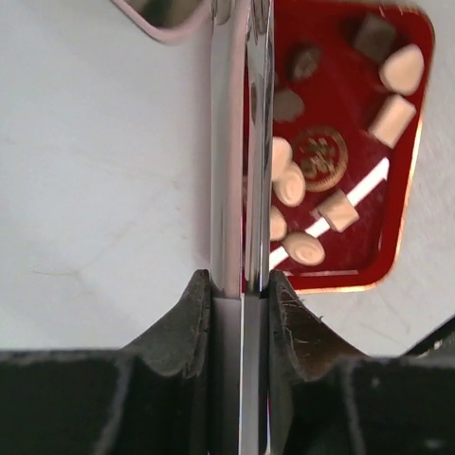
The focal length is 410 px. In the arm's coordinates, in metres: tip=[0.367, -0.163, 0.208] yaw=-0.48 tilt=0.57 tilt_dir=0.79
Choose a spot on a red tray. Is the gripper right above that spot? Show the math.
Red tray: pixel (342, 94)
Going straight down, the gripper lands at: (199, 169)
Gap right in the image: about 0.121 m
Gap up in the image: about 0.058 m
Image right, in the arm's axes = (cos(yaw), sin(yaw)) = (cos(-0.48), sin(-0.48)) = (0.887, -0.462)
Image up, in the arm's axes = (-sin(yaw), cos(yaw)) = (0.462, 0.887)
Move = gap right * image right + gap up * image up = 0.121 * (0.887, -0.462) + 0.058 * (0.462, 0.887) = (0.134, -0.004) m
Target = tip + move = (0.367, -0.163) + (0.134, -0.004) = (0.501, -0.167) m
Length of the move = sqrt(0.134^2 + (-0.004)^2) = 0.134 m
Lined up (within 0.02 m)? 0.134 >= 0.02, so no
